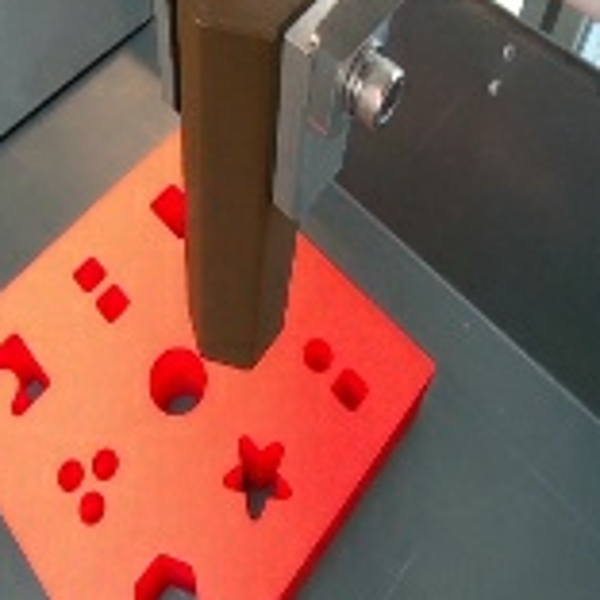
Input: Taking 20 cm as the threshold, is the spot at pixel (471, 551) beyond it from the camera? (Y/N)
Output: Y.
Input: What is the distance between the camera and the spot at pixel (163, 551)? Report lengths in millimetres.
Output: Around 322 mm.
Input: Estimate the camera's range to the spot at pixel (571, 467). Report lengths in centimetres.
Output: Around 41.9 cm.
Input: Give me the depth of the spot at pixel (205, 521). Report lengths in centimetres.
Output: Around 33.2 cm.
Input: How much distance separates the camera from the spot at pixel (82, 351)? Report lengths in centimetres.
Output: Around 36.6 cm.
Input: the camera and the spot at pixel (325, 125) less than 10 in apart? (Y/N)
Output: Y.
